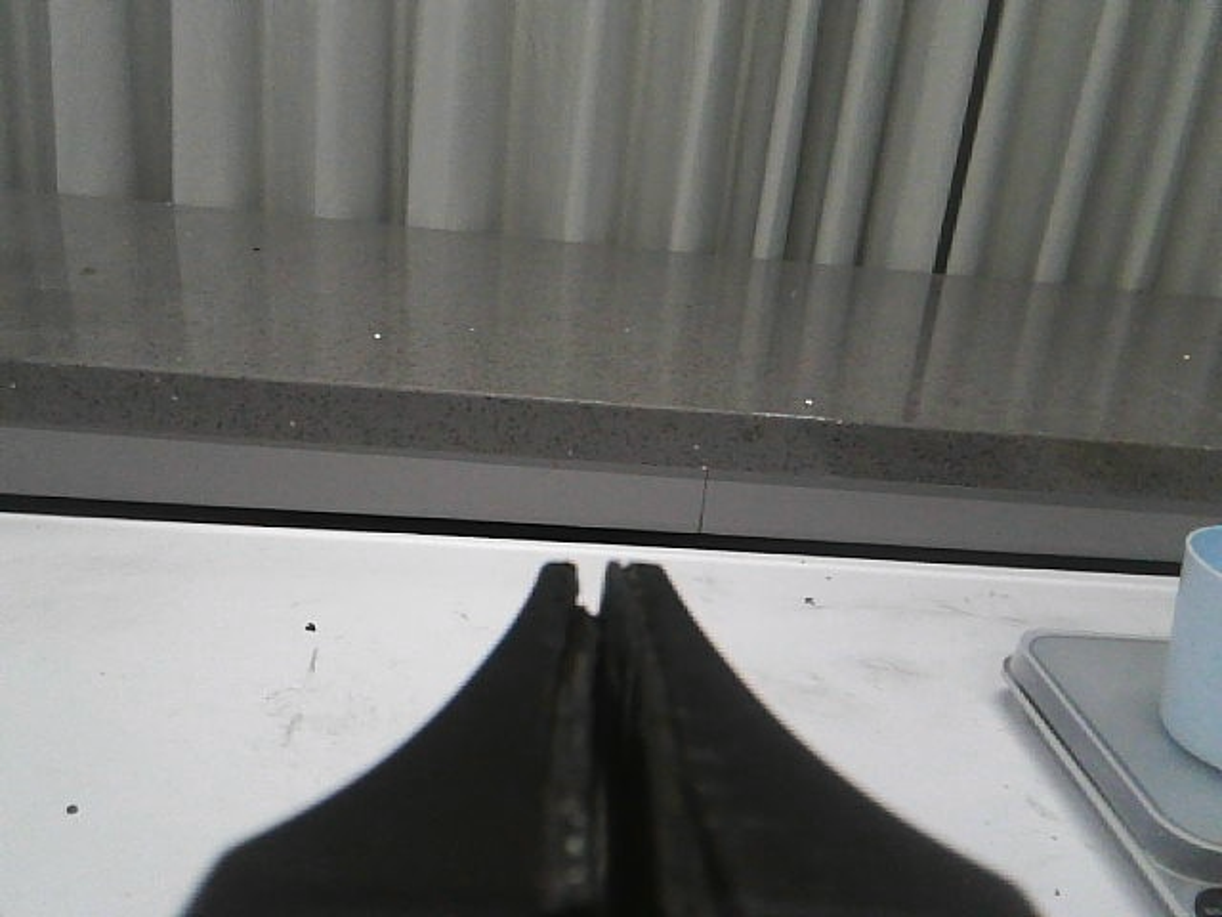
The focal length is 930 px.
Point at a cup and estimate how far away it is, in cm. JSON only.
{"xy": [1194, 658], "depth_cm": 37.5}
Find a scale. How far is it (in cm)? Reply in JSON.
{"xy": [1089, 688], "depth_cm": 42.7}
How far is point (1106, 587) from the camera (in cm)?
60.9
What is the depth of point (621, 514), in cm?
60.7
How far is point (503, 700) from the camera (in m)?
0.082
